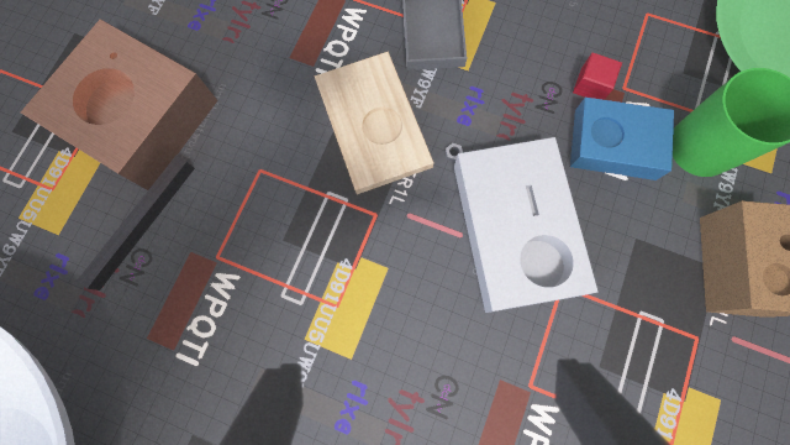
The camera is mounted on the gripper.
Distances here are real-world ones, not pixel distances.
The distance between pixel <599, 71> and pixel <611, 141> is 58 mm.
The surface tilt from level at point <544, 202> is 0°.
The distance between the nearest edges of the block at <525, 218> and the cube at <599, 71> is 59 mm.
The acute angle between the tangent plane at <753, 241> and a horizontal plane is 1°.
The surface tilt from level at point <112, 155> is 0°.
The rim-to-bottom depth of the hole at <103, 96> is 16 mm.
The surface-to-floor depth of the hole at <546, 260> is 22 mm.
